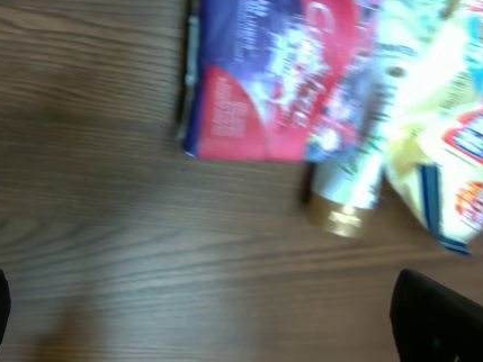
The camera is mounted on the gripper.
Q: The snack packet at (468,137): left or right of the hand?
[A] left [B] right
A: B
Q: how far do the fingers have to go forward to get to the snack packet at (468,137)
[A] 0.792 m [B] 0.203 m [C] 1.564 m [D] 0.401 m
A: B
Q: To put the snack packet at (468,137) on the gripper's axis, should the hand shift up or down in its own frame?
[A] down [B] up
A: A
